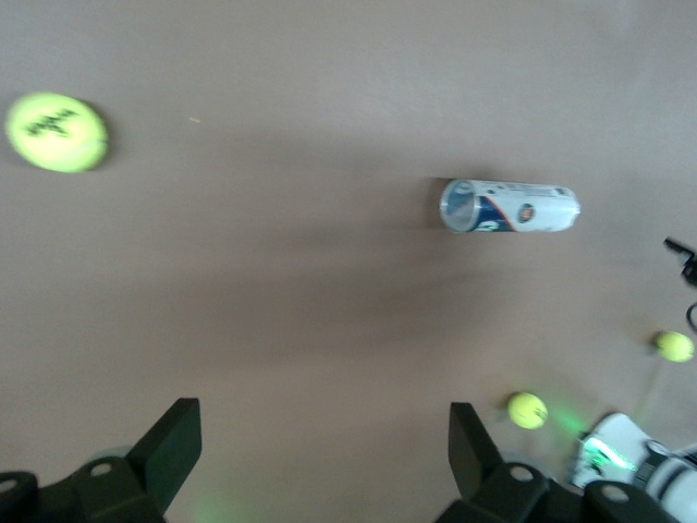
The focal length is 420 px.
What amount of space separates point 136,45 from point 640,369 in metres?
1.229

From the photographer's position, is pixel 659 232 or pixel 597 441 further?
pixel 597 441

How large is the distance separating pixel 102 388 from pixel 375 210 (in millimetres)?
409

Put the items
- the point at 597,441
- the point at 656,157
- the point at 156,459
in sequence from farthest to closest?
the point at 597,441, the point at 656,157, the point at 156,459

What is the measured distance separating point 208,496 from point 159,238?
1.323ft

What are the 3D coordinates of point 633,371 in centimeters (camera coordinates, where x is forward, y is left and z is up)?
(103.5, -69.6, -25.9)

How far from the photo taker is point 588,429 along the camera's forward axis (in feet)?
3.407

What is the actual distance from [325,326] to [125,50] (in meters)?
0.403

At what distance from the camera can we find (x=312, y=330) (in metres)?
0.604

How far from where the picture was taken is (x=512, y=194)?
1.940 ft

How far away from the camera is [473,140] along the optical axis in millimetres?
613

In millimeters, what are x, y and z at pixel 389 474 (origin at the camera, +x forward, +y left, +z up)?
(778, -69, -386)

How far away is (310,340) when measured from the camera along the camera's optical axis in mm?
608

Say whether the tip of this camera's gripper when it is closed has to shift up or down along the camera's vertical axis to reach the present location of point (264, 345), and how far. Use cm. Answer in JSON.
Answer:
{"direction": "down", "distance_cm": 4.7}

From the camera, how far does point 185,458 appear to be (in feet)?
0.457

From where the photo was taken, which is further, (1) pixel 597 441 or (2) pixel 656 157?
(1) pixel 597 441

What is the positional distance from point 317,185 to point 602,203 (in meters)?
0.564

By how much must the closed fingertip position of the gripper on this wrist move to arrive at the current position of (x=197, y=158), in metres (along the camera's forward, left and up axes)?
(0.303, 0.161, 0.182)

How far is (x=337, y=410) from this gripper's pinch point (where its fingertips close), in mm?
536

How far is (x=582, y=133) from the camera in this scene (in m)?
0.698

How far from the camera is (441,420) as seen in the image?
78.9cm

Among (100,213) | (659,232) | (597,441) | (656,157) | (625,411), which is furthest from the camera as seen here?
(625,411)

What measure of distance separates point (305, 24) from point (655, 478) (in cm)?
112.9

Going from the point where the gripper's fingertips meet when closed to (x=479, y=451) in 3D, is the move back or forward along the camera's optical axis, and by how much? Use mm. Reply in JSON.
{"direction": "back", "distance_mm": 48}

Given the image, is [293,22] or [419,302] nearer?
[293,22]

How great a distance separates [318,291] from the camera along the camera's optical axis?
58.7cm

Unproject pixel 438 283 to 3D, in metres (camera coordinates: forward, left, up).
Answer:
(0.675, -0.138, -0.028)
